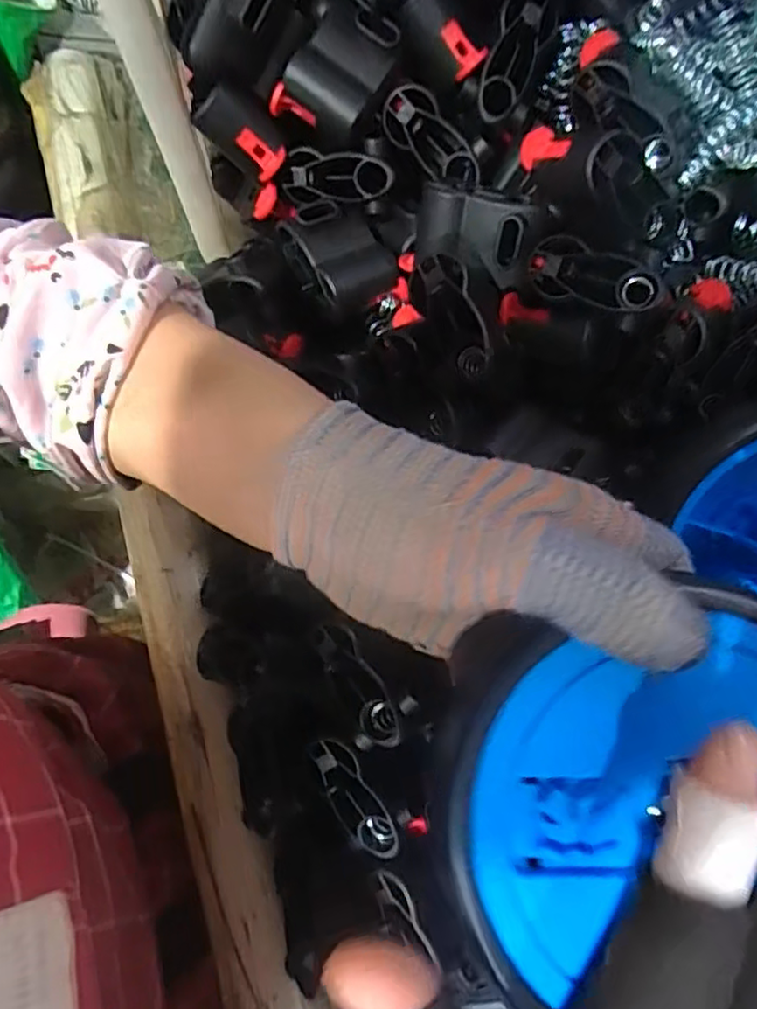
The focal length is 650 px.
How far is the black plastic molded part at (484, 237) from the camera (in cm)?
33.0
